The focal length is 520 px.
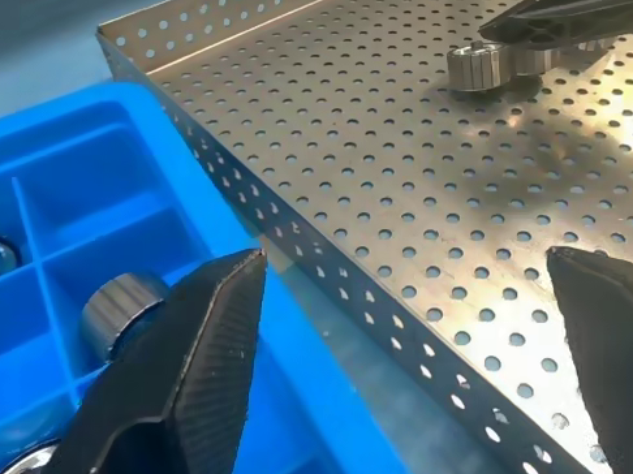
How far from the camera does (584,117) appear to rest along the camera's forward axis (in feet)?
0.914

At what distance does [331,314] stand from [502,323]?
7.1 centimetres

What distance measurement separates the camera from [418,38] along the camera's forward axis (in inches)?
13.58

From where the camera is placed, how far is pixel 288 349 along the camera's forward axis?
144mm

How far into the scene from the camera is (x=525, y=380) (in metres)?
0.189

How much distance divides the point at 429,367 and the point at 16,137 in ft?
0.618

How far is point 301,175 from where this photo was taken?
26.9 cm

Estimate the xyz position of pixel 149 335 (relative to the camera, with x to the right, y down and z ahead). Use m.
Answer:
(-0.023, 0.014, 0.073)

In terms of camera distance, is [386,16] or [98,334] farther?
[386,16]

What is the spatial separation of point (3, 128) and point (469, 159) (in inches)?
8.49

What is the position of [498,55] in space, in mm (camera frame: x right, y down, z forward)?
(103, -103, 279)

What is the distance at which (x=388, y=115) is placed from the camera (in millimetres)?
295

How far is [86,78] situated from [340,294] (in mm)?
252

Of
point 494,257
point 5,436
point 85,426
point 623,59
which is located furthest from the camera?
point 623,59

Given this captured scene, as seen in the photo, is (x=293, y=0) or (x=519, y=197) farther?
(x=293, y=0)

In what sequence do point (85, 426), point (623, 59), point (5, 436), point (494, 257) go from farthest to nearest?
point (623, 59) → point (494, 257) → point (5, 436) → point (85, 426)

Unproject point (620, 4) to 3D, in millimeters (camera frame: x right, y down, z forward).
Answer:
(142, -109, 223)

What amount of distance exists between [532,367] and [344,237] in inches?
3.95

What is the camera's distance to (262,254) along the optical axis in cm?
10.7

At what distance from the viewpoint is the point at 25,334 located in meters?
0.209

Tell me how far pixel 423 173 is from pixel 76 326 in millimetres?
173

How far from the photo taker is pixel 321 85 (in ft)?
1.054

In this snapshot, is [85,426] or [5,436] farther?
[5,436]
